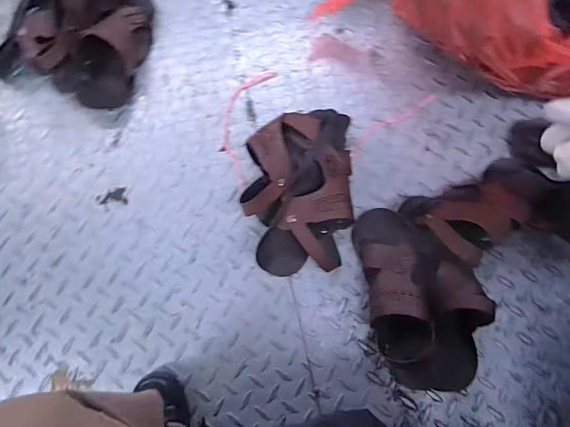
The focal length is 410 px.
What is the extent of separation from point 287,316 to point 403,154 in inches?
13.47

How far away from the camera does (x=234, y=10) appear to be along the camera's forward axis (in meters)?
0.78

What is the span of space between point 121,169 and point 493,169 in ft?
2.11

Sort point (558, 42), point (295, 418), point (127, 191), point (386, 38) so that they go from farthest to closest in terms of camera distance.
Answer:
point (386, 38), point (127, 191), point (295, 418), point (558, 42)

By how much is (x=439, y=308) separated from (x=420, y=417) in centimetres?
17.3

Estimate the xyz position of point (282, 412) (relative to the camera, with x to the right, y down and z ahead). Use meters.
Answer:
(-0.004, 0.300, 0.619)

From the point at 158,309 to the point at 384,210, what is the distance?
39.3 cm

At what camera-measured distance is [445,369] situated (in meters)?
0.59

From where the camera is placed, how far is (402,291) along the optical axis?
23.59 inches

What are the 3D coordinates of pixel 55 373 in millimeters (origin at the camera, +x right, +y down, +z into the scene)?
(-351, 244, 631)

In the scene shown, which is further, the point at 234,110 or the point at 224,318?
the point at 234,110

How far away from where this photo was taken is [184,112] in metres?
0.73

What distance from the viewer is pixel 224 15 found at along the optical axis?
0.78m

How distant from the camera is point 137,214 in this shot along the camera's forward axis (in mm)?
688

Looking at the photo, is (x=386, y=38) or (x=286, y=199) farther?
(x=386, y=38)

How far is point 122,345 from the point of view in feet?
2.10

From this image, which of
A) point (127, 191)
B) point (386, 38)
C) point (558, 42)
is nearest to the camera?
point (558, 42)

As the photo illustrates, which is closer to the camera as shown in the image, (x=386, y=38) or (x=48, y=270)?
(x=48, y=270)

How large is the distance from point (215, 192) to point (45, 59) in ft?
1.18

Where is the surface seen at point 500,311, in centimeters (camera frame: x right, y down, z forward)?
(35.0, 16.0, 66.7)

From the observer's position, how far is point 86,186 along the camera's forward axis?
698 millimetres

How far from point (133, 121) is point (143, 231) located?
0.20 meters

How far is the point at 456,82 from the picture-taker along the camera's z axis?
2.421 ft
